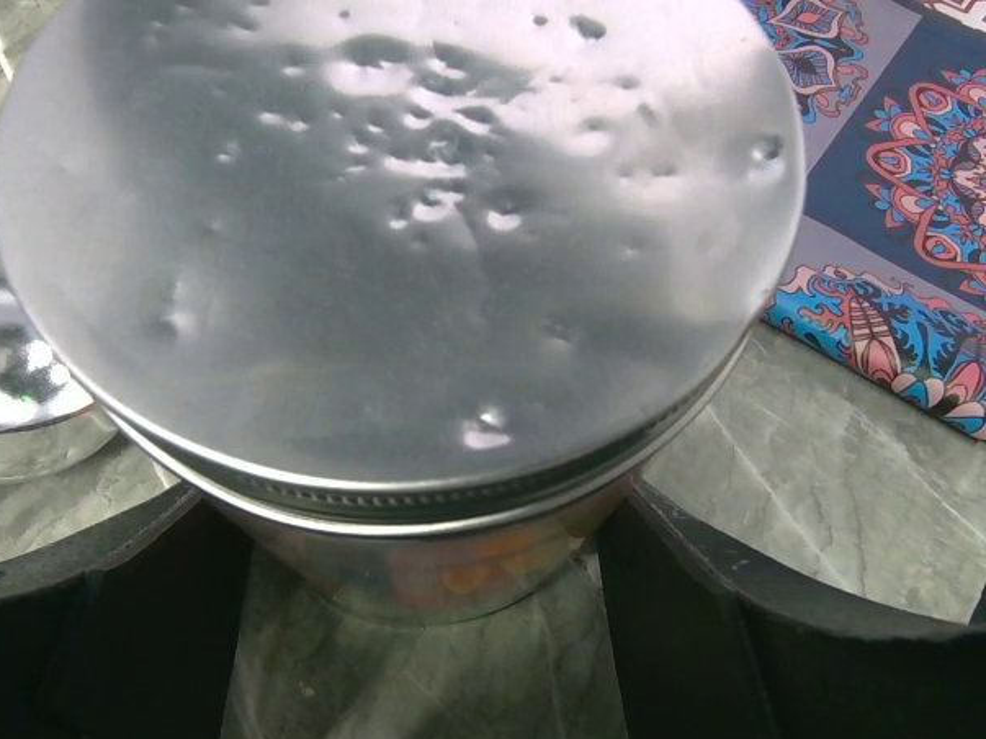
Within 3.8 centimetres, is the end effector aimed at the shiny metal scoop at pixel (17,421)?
No

